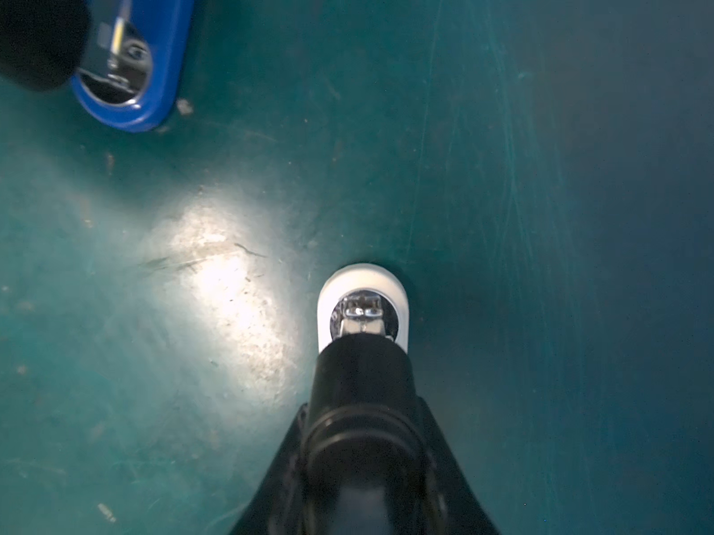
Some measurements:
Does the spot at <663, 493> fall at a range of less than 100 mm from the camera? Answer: no
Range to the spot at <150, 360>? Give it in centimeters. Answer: Along the camera's viewing axis, the spot at <150, 360> is 13.9 cm out.
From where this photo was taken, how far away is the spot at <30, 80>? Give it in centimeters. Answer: The spot at <30, 80> appears at a camera distance of 7.3 cm.
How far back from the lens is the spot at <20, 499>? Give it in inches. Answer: Along the camera's viewing axis, the spot at <20, 499> is 6.3 in out.
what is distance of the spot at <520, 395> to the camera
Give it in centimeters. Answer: The range from the camera to the spot at <520, 395> is 13.4 cm.
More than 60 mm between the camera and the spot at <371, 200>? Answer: yes
